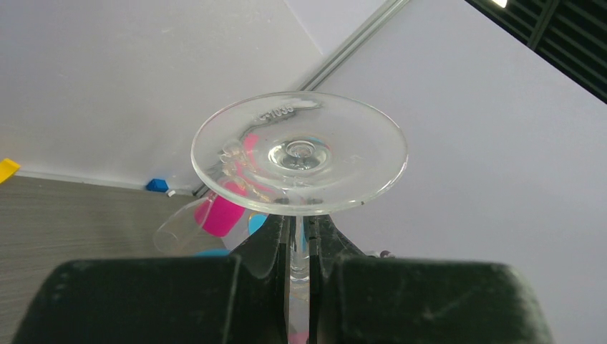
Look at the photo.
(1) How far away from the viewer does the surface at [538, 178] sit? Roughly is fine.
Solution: 26 in.
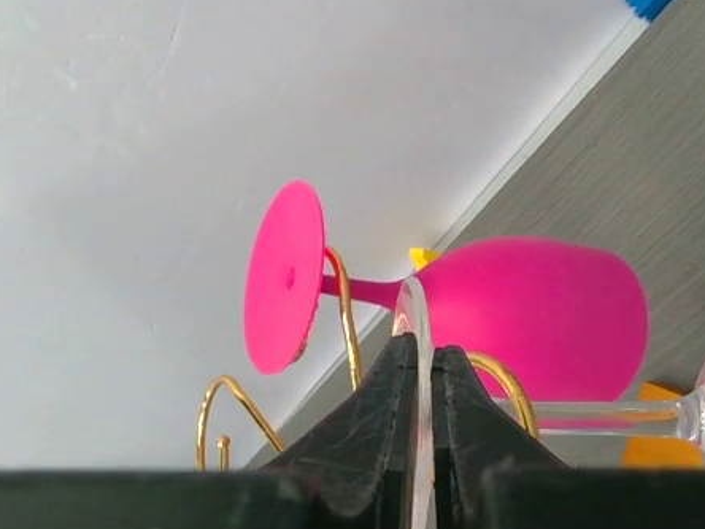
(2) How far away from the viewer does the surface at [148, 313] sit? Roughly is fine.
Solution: 29 in.
